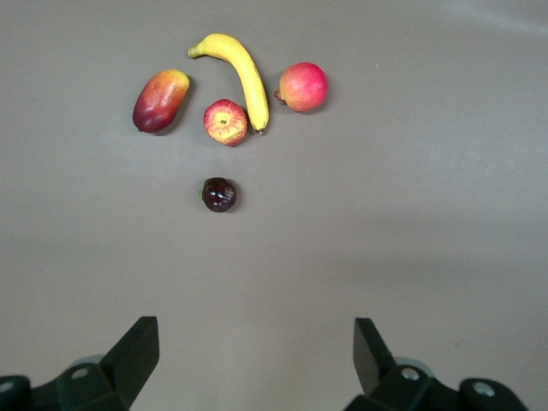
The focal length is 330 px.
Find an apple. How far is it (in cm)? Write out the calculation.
Pixel: (225, 119)
Edge pixels: (205, 111), (246, 132)
Span in the image = √((246 - 205)² + (132 - 111)²) = 46 px
Real span ≈ 7.2 cm
Distance from the camera = focal length × real span / span in the image = 330 × 7.2 / 46 = 51.7 cm
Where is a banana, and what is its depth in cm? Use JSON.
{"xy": [219, 46], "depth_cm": 55.0}
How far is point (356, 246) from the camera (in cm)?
60.6
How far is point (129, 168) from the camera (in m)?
0.61
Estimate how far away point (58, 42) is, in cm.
59.3
